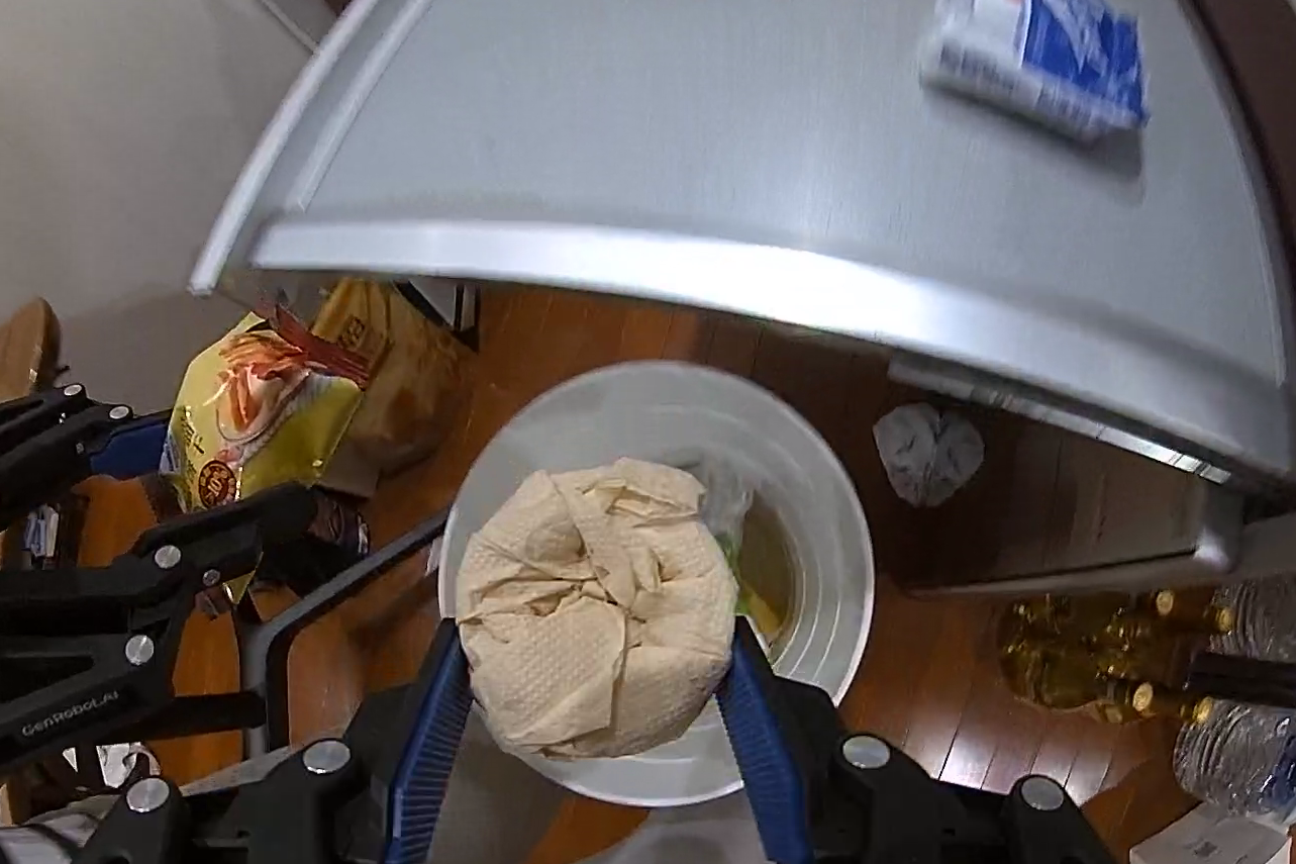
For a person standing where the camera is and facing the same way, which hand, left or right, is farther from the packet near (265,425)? right
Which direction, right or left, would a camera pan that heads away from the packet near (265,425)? right
